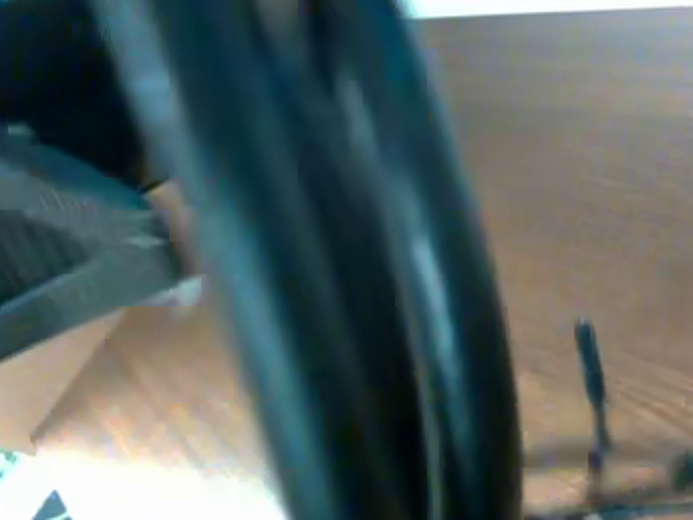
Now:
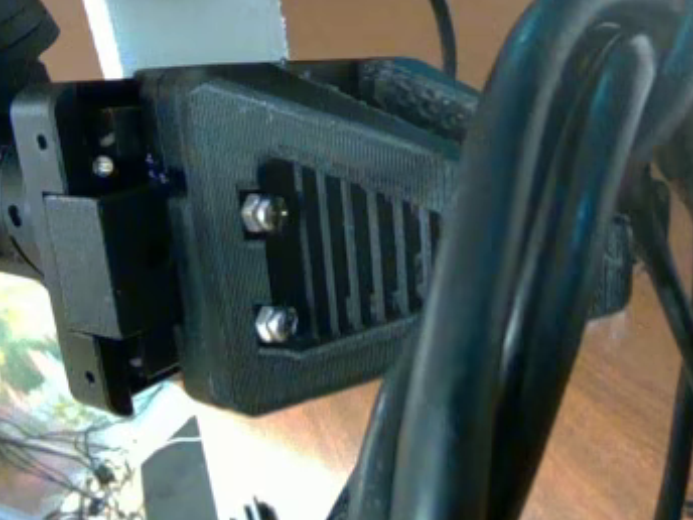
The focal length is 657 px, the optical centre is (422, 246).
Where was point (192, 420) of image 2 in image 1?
[52, 497]
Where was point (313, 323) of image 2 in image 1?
moved
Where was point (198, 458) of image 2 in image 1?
out of view
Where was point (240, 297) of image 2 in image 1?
moved
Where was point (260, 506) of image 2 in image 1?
out of view
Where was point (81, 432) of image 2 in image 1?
out of view
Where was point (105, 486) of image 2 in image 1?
out of view
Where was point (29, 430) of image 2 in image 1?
out of view
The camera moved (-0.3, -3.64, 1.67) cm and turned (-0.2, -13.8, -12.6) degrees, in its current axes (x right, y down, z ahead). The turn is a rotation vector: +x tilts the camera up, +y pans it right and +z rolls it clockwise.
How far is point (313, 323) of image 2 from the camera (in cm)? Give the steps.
In image 1: it moved, so can't triangulate
Depth by eye: about 12.3 cm
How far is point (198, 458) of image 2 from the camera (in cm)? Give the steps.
In image 1: out of view, so can't triangulate
Depth by eye: about 234.6 cm
